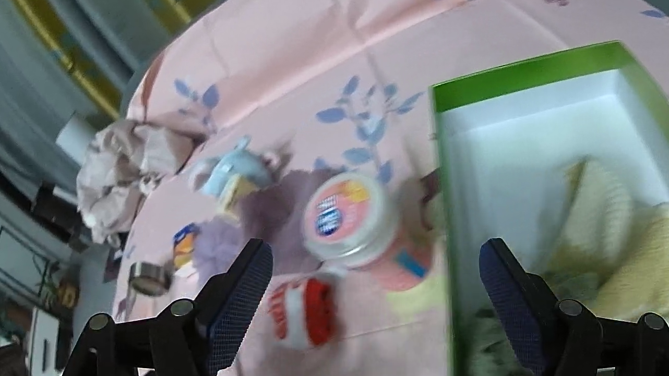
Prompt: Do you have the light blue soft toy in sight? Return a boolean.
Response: true

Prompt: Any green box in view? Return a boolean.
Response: true

